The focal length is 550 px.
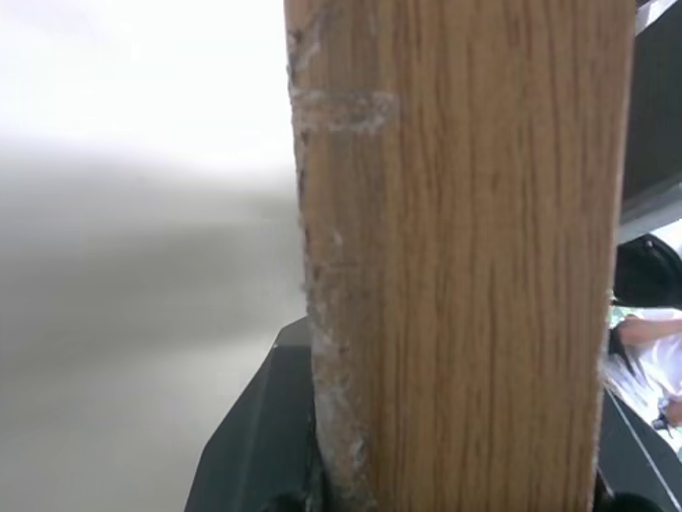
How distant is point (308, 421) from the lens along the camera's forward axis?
6.5 cm

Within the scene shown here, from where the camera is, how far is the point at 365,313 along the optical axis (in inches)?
2.25

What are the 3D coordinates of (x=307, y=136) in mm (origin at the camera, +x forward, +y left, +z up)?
(59, 4, 13)

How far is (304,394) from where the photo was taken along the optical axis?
2.73 inches

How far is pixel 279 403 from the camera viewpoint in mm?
68

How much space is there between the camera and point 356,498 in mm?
58

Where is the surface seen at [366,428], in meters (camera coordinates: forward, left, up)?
(0.057, -0.003, -0.019)

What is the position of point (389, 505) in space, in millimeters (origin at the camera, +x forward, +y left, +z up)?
(58, -5, -28)

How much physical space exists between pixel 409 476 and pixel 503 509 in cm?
1.1

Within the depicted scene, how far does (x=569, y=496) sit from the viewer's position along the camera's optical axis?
5.7 centimetres

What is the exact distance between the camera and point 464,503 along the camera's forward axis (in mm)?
58

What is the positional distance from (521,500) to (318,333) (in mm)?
29

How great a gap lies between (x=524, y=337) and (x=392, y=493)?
0.073 ft

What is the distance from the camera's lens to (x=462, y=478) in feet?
0.188

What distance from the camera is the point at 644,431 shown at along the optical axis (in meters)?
0.066
